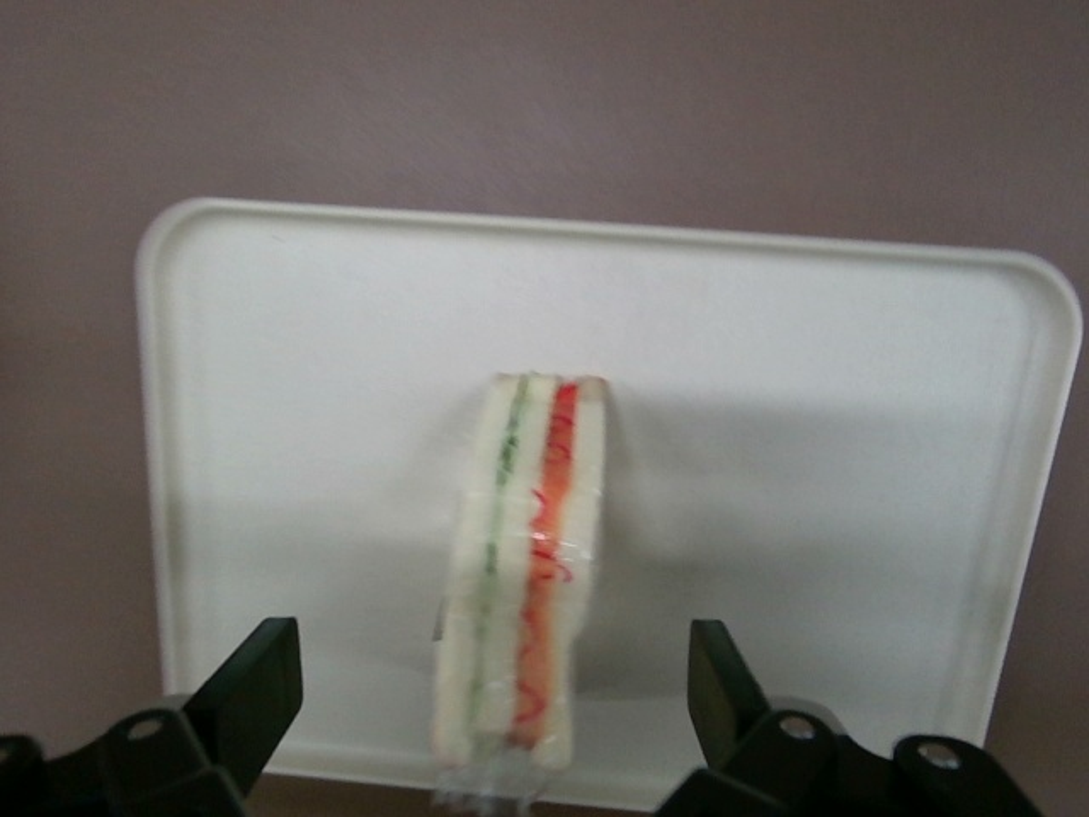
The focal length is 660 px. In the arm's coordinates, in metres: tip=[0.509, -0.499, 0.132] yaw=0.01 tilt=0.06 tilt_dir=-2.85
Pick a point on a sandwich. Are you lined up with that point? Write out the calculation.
Sandwich: at (519, 562)
Where the gripper would land: (525, 531)
Gap right in the image ~ -0.001 m
Gap up in the image ~ -0.009 m
Image right, in the arm's axes = (cos(yaw), sin(yaw)) = (cos(0.01), sin(0.01)) = (1.000, 0.010)
Image up, in the arm's axes = (-sin(yaw), cos(yaw)) = (-0.010, 1.000)
Move = gap right * image right + gap up * image up = -0.001 * (1.000, 0.010) + (-0.009) * (-0.010, 1.000) = (-0.001, -0.009) m
Target = tip + move = (0.509, -0.499) + (-0.001, -0.009) = (0.508, -0.508) m
Length of the move = sqrt((-0.001)**2 + (-0.009)**2) = 0.009 m
Lined up (within 0.02 m)? 0.009 < 0.02, so yes
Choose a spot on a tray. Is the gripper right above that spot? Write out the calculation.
Tray: at (817, 443)
Where the gripper would land: (525, 531)
Gap right in the image ~ 0.119 m
Gap up in the image ~ 0.017 m
Image right, in the arm's axes = (cos(yaw), sin(yaw)) = (cos(0.01), sin(0.01)) = (1.000, 0.010)
Image up, in the arm's axes = (-sin(yaw), cos(yaw)) = (-0.010, 1.000)
Move = gap right * image right + gap up * image up = 0.119 * (1.000, 0.010) + 0.017 * (-0.010, 1.000) = (0.119, 0.018) m
Target = tip + move = (0.509, -0.499) + (0.119, 0.018) = (0.628, -0.481) m
Length of the move = sqrt(0.119**2 + 0.018**2) = 0.120 m
Lined up (within 0.02 m)? 0.120 >= 0.02, so no
